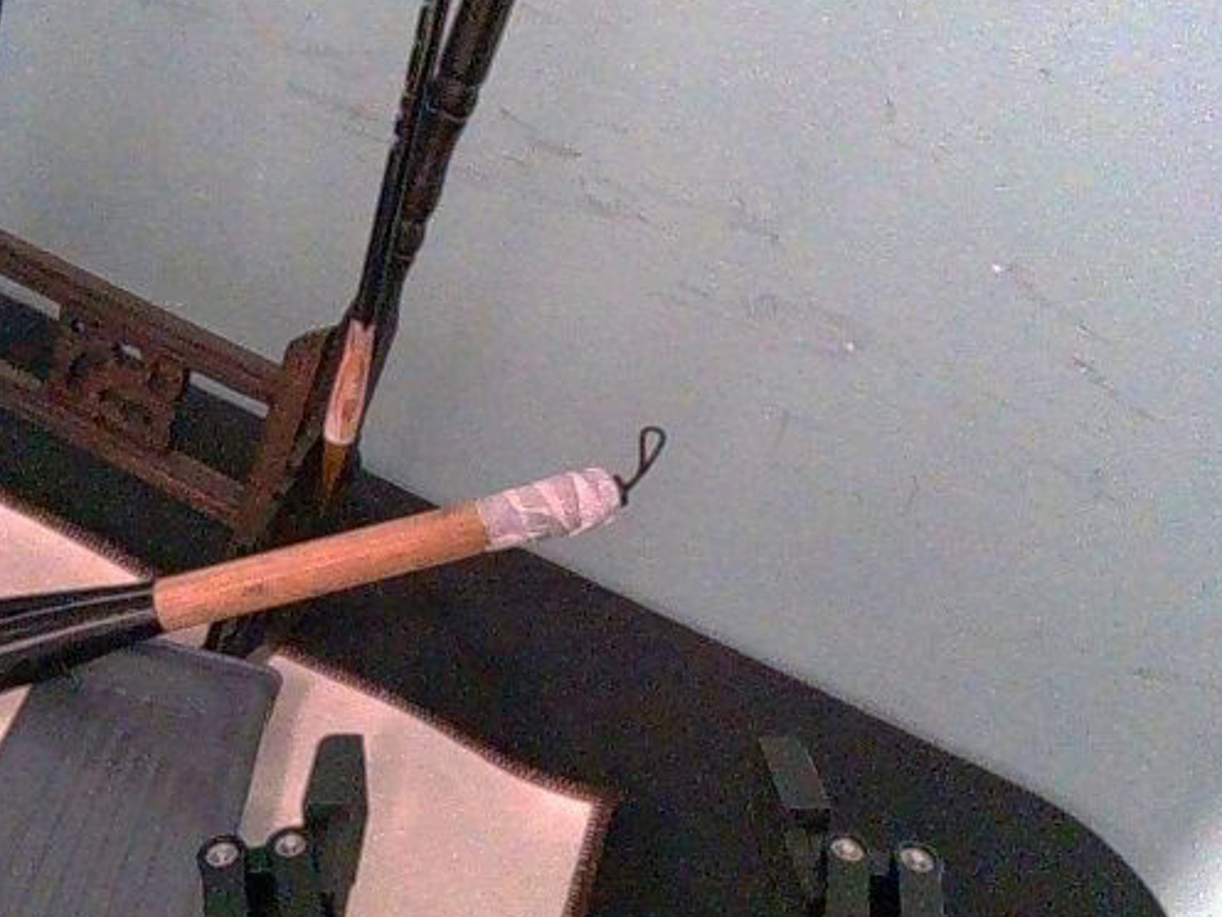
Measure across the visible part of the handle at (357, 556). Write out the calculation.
Real size ≈ 11.5 cm
Opposite edges: (157, 607), (620, 491)
Size in the image = √((620 − 157)² + (607 − 491)²) = 477 px
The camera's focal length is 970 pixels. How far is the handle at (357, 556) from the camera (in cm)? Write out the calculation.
Depth = focal length × real size ÷ size in the image = 970 × 11.5 ÷ 477 = 23.4 cm
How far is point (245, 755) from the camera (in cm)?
24.6
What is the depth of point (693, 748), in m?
0.39
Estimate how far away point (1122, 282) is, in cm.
37.5
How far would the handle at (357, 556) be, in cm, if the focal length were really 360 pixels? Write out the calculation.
Depth = focal length × real size ÷ size in the image = 360 × 11.5 ÷ 477 = 8.7 cm
